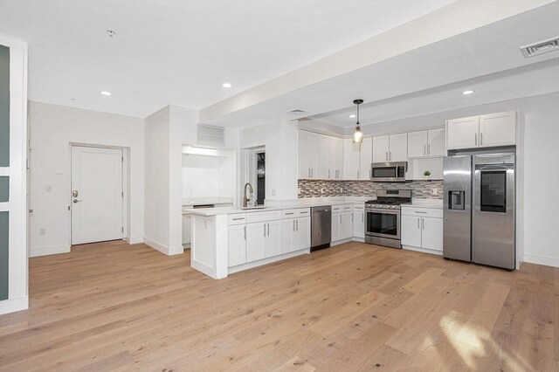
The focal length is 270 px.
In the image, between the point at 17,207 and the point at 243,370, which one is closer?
the point at 243,370

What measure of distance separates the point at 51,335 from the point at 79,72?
329 centimetres

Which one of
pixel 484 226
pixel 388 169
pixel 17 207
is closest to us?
pixel 17 207

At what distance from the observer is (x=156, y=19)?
2527mm

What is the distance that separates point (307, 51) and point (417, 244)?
428 centimetres

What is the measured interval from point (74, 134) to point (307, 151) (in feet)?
15.6

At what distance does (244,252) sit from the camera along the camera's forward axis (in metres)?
4.24

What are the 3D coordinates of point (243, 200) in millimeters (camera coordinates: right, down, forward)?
(-851, 338, 6438)

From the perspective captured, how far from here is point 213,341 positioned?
2.40m

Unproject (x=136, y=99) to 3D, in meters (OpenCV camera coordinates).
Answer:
(-2.59, -1.56, 4.98)

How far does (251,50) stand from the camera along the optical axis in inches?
121

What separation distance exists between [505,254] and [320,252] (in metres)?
2.93

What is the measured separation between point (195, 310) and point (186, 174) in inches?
150

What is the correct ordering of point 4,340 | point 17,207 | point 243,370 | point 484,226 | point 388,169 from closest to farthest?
1. point 243,370
2. point 4,340
3. point 17,207
4. point 484,226
5. point 388,169

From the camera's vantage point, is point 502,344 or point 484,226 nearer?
point 502,344

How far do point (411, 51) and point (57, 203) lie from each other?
21.1 ft

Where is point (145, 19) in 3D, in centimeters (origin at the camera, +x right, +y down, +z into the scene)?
(-124, -153, 253)

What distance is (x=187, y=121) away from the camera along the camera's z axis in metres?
5.46

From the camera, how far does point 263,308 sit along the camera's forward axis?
9.85 ft

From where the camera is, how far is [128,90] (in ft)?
14.7

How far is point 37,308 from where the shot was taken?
9.87 ft

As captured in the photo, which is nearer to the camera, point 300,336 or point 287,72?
point 300,336

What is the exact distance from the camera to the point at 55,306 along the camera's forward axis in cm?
306
